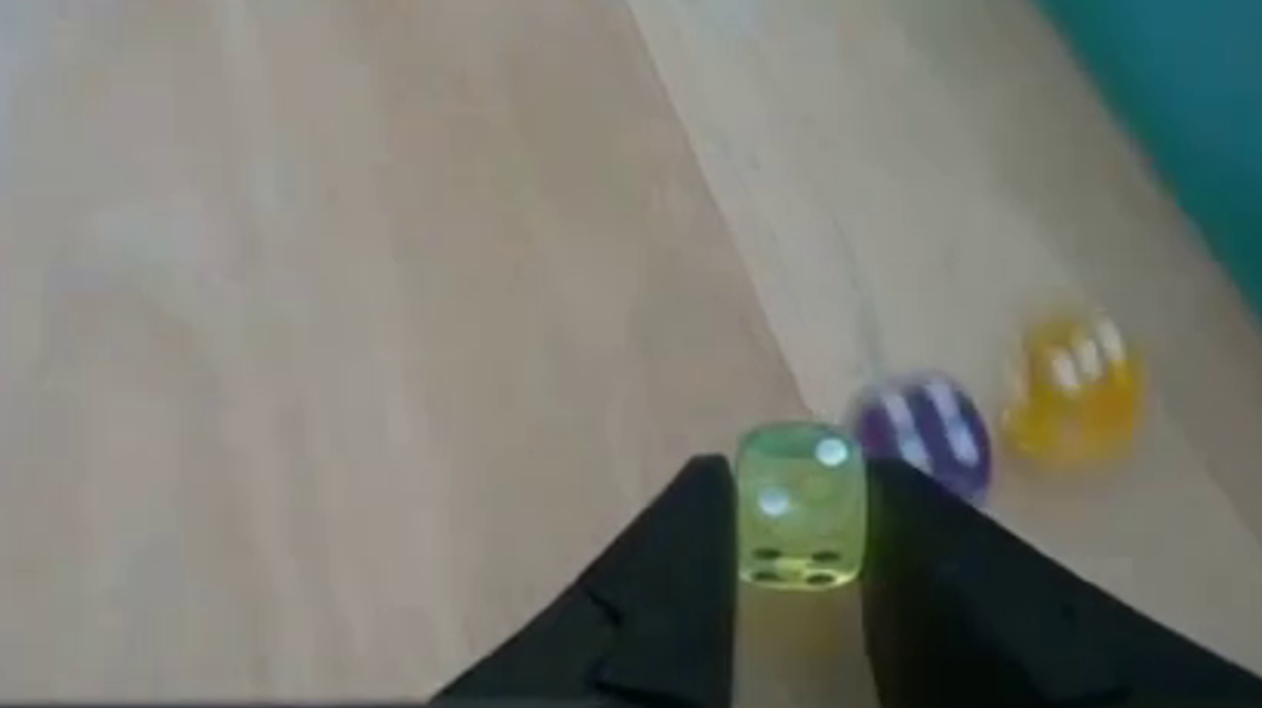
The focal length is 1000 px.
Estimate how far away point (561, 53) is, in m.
0.17
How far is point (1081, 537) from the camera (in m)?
0.12
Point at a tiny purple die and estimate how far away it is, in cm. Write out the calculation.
Pixel: (924, 435)
Endpoints: (861, 395), (990, 453)
Size in the image = √((990 − 861)² + (453 − 395)²) = 141 px
Actual size ≈ 1.7 cm
Distance = focal length × actual size ÷ size in the image = 1000 × 1.7 ÷ 141 = 12.1 cm
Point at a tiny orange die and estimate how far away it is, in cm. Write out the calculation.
Pixel: (1072, 389)
Endpoints: (1016, 374), (1141, 409)
Size in the image = √((1141 − 1016)² + (409 − 374)²) = 130 px
Actual size ≈ 1.6 cm
Distance = focal length × actual size ÷ size in the image = 1000 × 1.6 ÷ 130 = 12.3 cm
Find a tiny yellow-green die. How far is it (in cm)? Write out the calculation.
Pixel: (801, 512)
Endpoints: (800, 423), (800, 589)
Size in the image = 589 − 423 = 166 px
Actual size ≈ 1.8 cm
Distance = focal length × actual size ÷ size in the image = 1000 × 1.8 ÷ 166 = 10.8 cm
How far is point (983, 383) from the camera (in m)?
0.14
